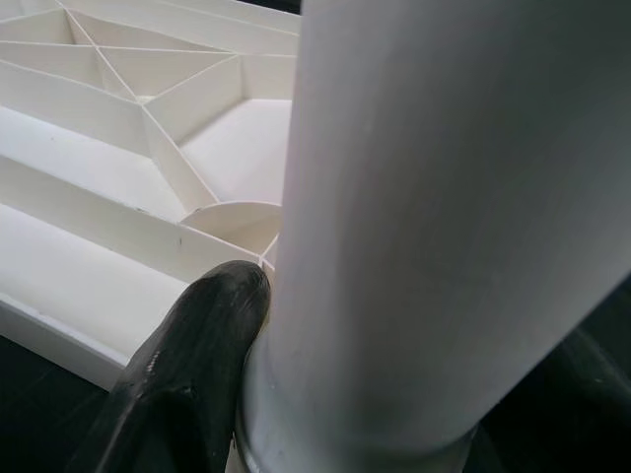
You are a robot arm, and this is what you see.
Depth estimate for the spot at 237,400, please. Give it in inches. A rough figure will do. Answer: 3 in
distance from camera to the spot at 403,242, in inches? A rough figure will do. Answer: 2 in
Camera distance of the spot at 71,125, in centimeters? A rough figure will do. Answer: 20 cm
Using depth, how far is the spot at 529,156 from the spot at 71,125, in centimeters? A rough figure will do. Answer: 23 cm
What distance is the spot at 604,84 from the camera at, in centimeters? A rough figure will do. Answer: 4 cm
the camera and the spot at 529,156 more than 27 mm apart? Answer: Yes
